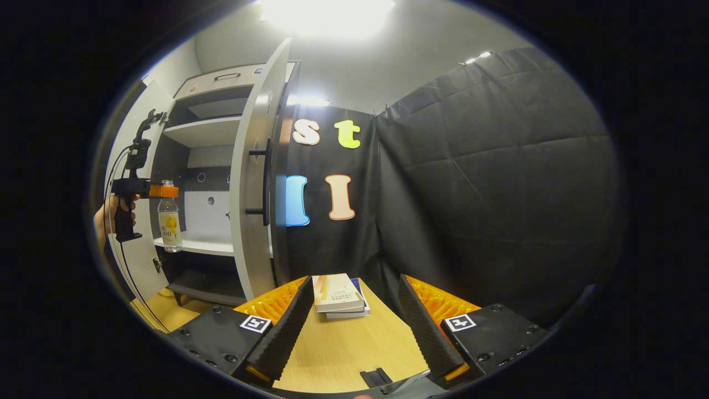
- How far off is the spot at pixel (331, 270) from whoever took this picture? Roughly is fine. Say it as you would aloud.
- forty inches
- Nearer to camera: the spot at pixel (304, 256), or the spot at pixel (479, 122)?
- the spot at pixel (479, 122)
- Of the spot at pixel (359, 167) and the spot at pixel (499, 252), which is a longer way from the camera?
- the spot at pixel (359, 167)
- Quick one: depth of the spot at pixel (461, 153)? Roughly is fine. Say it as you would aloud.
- twenty-six inches
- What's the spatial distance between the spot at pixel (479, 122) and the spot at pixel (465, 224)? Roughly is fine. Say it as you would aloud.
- twenty inches
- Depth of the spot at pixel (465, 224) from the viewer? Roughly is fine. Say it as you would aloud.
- twenty-five inches
